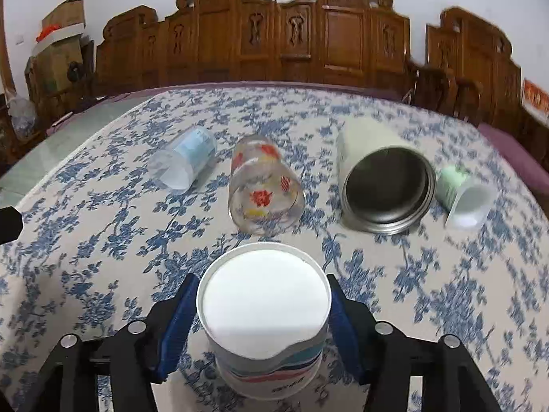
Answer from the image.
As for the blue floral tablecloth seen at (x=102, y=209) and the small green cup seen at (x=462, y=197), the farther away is the blue floral tablecloth.
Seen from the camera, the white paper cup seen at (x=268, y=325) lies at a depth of 8.2 cm.
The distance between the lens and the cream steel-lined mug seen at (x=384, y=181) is 22.5 cm.
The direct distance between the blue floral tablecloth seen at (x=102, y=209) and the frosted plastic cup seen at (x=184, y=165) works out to 12.8 cm.
